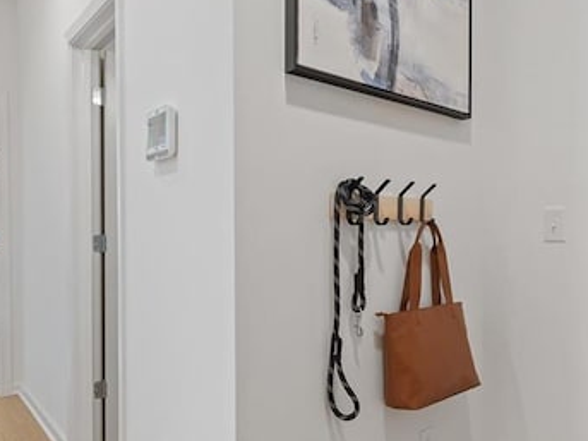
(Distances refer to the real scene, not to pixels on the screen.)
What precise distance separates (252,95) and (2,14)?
132 inches

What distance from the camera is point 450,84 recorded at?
1.78 meters

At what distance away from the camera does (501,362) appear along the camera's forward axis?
187 centimetres

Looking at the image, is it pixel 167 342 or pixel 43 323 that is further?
pixel 43 323

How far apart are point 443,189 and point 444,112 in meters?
0.27

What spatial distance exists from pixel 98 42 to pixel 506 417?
246 cm

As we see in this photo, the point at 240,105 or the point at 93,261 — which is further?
the point at 93,261

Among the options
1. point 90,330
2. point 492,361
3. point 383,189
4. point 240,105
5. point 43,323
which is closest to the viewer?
point 240,105

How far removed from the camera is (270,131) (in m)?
1.37

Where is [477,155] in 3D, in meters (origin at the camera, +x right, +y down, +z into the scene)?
(0.72, -0.25, 1.92)

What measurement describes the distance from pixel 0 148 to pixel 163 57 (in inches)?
102

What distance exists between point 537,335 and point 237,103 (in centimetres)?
132

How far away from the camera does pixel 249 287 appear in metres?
1.32

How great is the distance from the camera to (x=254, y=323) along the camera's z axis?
133 cm

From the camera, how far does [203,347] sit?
4.79 ft

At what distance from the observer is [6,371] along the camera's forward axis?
12.6ft

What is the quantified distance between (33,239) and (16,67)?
1.28m

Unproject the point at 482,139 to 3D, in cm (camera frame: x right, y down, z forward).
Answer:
(74, -32, 192)

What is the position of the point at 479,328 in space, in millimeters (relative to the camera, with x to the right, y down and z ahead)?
(736, 428, 1924)

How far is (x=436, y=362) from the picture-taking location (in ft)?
5.09

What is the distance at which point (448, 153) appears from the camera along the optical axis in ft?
5.95

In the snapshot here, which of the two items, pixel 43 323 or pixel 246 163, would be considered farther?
pixel 43 323

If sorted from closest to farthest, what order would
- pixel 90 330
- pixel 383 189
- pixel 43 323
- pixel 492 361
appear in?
pixel 383 189 → pixel 492 361 → pixel 90 330 → pixel 43 323
